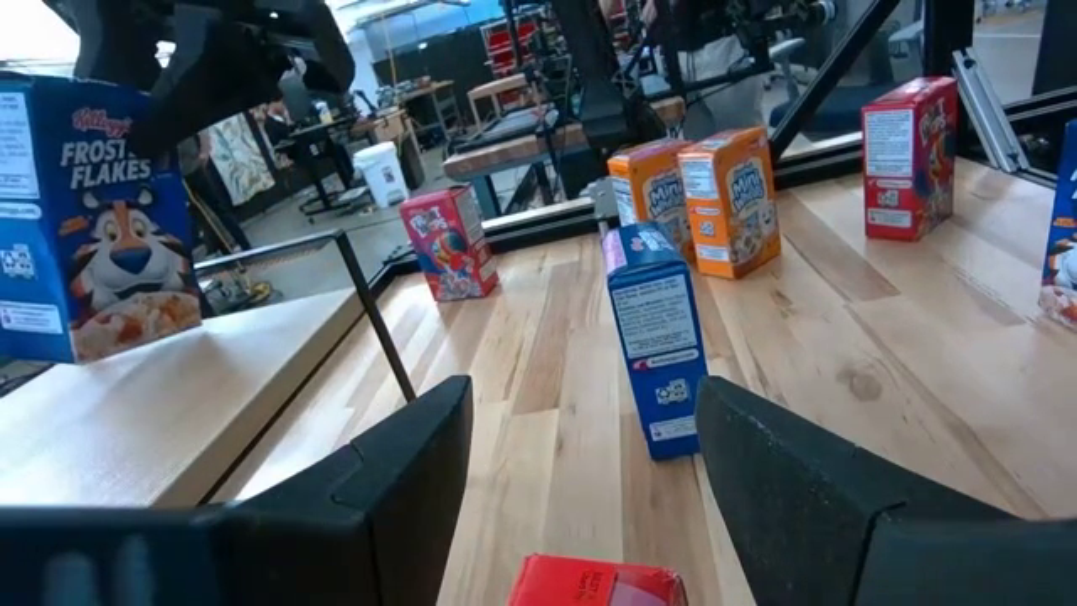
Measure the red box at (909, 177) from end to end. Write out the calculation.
Real size: about 13.3 cm
Edges: (909, 83), (909, 239)
Size in pixels = 239 - 83 = 156 px
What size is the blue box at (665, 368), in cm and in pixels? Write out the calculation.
Real size: about 13.8 cm
Edges: (637, 223), (683, 455)
Size in pixels = sqrt((683 - 637)^2 + (455 - 223)^2) = 237 px
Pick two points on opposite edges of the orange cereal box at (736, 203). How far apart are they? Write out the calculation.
Real size: about 8.1 cm
Edges: (688, 211), (773, 197)
Size in pixels = sqrt((773 - 688)^2 + (211 - 197)^2) = 86 px
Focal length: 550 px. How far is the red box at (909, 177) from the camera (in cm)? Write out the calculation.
Distance from the camera = focal length * real size / size in pixels = 550 * 13.3 / 156 = 46.9 cm
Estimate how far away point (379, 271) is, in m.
0.791
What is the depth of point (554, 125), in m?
1.747
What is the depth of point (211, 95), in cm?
27.9
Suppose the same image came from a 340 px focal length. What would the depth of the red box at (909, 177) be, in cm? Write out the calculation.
Distance from the camera = focal length * real size / size in pixels = 340 * 13.3 / 156 = 29.0 cm
